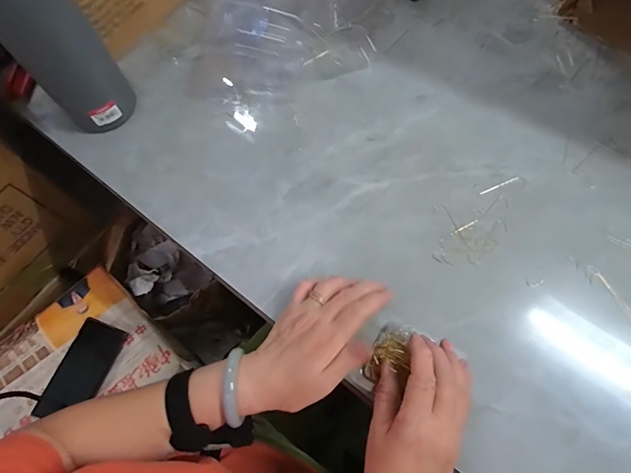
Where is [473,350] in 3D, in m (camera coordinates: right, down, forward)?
(0.157, 0.113, 0.382)

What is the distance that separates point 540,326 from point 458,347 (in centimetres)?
8.7

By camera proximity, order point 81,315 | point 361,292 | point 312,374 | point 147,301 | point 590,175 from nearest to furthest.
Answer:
point 312,374, point 361,292, point 590,175, point 81,315, point 147,301

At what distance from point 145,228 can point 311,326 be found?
56.1 centimetres

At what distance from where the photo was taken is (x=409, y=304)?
398mm

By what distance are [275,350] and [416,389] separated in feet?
0.41

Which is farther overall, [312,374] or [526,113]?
[526,113]

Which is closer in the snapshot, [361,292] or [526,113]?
[361,292]

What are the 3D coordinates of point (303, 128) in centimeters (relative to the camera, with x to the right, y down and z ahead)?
(-1.5, -13.6, 48.5)

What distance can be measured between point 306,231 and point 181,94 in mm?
260

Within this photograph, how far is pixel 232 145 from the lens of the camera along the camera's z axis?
1.580 ft

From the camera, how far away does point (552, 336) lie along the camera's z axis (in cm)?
38.5

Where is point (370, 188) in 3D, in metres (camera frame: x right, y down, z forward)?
(0.064, -0.056, 0.451)

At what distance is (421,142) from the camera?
472mm

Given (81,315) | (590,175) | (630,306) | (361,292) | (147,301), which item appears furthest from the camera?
(147,301)

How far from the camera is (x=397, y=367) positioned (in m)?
0.34

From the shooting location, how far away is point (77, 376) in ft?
2.08

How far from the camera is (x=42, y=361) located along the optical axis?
0.65 m

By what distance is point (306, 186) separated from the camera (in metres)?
0.45

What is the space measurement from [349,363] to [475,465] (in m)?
0.16

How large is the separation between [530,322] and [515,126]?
240 mm

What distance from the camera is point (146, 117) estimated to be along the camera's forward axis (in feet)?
1.65

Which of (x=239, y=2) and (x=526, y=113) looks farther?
(x=239, y=2)
